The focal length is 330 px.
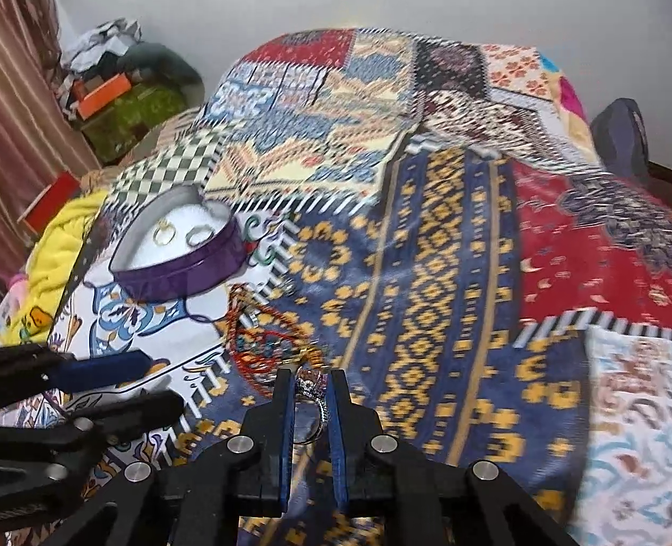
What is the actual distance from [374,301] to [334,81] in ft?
1.735

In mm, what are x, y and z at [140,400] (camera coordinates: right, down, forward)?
(-85, 55, 118)

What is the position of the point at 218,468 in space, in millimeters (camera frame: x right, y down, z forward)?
(-26, 45, 63)

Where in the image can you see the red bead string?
(261, 341)

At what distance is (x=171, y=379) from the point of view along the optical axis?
0.168m

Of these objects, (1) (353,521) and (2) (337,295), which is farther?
(2) (337,295)

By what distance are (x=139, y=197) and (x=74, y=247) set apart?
261 millimetres

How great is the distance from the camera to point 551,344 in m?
0.112

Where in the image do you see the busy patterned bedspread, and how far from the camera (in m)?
(421, 294), 0.185 m

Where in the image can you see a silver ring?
(309, 401)

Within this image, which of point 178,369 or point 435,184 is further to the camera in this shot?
point 435,184

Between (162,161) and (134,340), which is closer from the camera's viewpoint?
(134,340)

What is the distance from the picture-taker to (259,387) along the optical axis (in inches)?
6.22

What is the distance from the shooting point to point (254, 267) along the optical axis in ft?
0.731

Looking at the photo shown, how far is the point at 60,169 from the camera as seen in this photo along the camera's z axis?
1261 millimetres

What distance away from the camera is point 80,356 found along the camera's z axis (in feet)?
0.577

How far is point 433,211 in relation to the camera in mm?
202

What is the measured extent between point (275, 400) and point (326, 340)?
0.078 metres

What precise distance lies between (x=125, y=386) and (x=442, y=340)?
0.187 m

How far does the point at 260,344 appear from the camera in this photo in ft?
0.574
